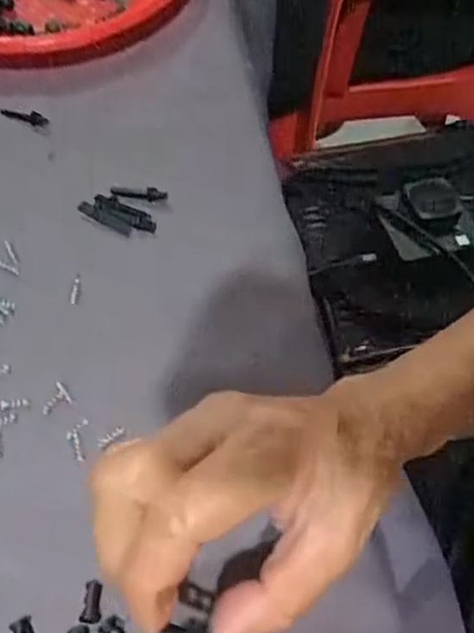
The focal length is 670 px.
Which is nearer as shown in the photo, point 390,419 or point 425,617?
point 390,419

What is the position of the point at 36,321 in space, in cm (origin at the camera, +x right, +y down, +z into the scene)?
(-10.7, 0.3, 35.4)

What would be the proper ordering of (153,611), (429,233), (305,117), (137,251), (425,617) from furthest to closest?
(305,117) > (429,233) > (137,251) > (425,617) > (153,611)

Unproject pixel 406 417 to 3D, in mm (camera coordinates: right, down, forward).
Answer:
(64, 38, 250)

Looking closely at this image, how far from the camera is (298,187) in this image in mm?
616

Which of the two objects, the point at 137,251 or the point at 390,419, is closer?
the point at 390,419

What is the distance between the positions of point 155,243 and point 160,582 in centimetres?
23.9

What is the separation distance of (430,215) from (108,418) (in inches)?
14.25

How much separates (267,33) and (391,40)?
154 mm

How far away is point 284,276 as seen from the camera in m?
0.37

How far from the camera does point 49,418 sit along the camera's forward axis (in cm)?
32.0

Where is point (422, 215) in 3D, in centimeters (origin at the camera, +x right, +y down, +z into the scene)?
(15.3, -8.1, 57.4)

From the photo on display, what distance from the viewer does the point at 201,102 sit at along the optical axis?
17.63 inches

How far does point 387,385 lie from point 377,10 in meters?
0.53

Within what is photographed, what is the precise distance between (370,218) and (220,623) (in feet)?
1.43

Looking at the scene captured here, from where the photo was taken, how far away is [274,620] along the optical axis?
0.659 feet

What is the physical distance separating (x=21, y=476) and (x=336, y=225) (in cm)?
37.3

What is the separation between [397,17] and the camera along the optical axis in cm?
69.9

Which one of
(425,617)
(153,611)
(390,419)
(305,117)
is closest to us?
(153,611)

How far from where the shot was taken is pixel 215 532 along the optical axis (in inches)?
7.59

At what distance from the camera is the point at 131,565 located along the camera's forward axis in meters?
0.19

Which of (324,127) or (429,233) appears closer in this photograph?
(429,233)

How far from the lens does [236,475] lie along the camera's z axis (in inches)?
7.72
